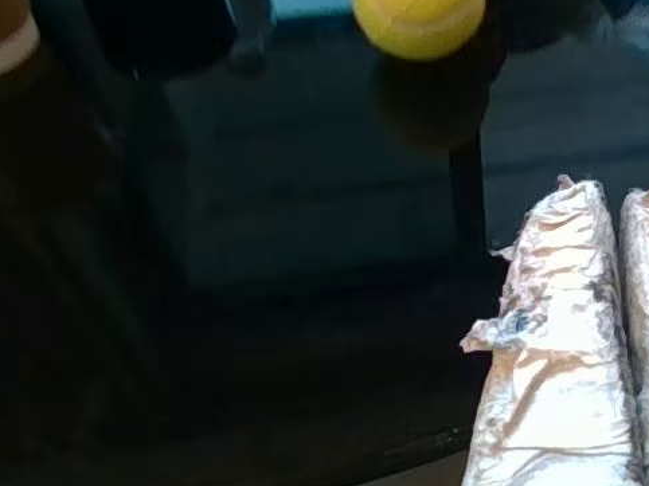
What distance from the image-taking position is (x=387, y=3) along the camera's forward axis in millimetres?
418

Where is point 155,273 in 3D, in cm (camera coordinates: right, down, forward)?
(-6.8, 1.3, 38.8)

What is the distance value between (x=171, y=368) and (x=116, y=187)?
108 mm

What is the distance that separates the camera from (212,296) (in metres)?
0.375

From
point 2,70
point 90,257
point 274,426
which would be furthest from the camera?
point 2,70

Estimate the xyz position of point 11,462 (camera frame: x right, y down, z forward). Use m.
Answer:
(-0.108, 0.079, 0.339)

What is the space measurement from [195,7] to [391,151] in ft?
0.536

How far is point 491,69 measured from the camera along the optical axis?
44.1 cm

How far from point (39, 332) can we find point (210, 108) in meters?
0.138

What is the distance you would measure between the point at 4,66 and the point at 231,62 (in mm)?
114

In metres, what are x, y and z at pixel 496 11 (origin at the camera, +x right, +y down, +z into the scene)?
(0.094, -0.128, 0.470)

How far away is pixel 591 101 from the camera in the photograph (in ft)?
1.356

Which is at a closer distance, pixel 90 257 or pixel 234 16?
pixel 90 257

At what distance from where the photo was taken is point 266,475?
0.316 meters

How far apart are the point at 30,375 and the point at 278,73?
0.629 ft

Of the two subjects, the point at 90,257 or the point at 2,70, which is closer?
the point at 90,257

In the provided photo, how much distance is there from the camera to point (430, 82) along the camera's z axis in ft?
1.446

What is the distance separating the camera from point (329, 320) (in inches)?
14.02

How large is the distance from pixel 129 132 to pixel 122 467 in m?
0.181

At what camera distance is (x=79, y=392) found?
0.355 metres

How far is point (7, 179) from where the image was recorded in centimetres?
44.1

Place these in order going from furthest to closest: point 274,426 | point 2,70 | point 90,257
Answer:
1. point 2,70
2. point 90,257
3. point 274,426

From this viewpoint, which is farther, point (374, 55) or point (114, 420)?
point (374, 55)
